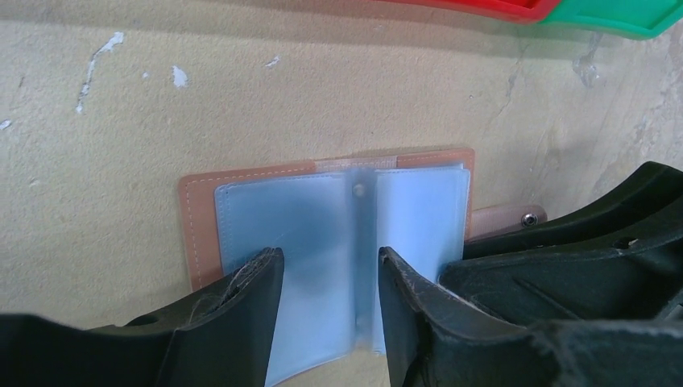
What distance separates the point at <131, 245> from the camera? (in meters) The point at <131, 245> sits about 0.130 meters away.
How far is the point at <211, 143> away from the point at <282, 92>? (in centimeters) Roughly 3.6 centimeters.
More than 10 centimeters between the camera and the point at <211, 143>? Yes.
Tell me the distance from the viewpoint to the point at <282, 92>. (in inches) Roughly 5.7 inches.
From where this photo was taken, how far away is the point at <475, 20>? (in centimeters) 18.9 centimeters, roughly.
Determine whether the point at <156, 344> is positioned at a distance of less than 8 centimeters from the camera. Yes.
